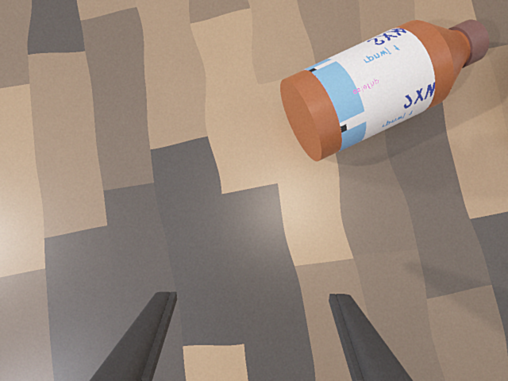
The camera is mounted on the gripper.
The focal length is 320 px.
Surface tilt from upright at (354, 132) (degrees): 30°
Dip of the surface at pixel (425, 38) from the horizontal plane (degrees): 11°
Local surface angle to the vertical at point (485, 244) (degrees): 90°
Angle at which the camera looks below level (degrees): 82°
